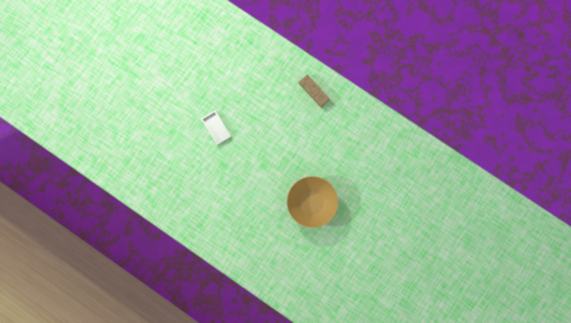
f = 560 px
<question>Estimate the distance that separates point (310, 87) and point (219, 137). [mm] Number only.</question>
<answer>226</answer>
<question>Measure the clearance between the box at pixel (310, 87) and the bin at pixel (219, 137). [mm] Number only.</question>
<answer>188</answer>
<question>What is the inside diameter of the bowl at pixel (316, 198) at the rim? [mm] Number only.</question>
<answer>105</answer>
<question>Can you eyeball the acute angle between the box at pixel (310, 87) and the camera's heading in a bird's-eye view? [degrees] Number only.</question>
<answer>42</answer>
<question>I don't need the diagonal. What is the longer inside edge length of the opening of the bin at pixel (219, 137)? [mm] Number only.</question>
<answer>63</answer>
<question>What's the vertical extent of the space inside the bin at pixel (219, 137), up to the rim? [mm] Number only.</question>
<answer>10</answer>
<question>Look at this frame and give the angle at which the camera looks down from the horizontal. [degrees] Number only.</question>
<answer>83</answer>
